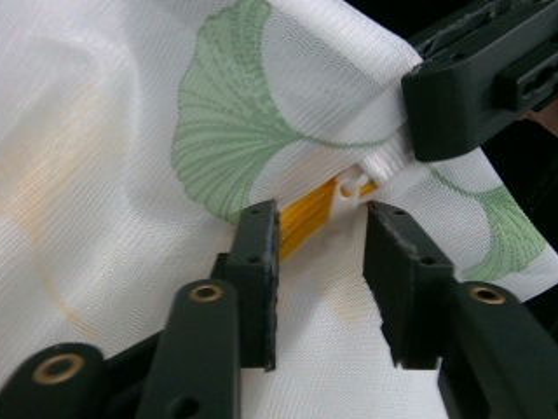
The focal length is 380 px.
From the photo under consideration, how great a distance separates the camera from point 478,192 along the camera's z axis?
13.5cm

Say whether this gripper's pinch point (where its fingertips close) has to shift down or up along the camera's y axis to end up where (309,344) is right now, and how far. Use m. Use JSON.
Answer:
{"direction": "down", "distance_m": 0.041}

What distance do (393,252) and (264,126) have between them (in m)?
0.067

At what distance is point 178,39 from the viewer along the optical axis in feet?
0.437

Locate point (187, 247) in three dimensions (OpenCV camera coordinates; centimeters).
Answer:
(-3.1, 1.3, 12.9)

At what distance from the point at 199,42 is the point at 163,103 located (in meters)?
0.025

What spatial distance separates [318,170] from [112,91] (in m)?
0.075

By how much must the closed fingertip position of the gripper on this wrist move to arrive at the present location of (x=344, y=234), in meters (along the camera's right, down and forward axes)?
(0.011, 0.002, 0.023)

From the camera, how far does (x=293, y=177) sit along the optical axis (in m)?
0.132

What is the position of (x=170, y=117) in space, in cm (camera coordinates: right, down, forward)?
(-3.9, -3.2, 13.5)

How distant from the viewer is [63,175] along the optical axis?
4.27 inches

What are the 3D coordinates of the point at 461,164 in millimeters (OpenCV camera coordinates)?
(67, -16, 137)

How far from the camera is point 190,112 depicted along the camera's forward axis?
5.30 inches

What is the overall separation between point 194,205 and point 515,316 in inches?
3.92

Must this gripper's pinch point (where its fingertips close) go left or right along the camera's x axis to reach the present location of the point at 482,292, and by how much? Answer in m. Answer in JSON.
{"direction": "right", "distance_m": 0.026}

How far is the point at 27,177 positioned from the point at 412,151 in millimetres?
120

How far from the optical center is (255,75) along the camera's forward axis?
12.8 centimetres

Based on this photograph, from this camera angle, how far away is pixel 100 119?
12.4 cm

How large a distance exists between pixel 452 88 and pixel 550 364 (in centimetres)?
8.5

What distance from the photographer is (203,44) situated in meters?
0.131

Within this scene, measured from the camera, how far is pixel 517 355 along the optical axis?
0.183 feet

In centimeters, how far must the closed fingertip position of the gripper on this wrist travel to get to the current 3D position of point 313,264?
2.6
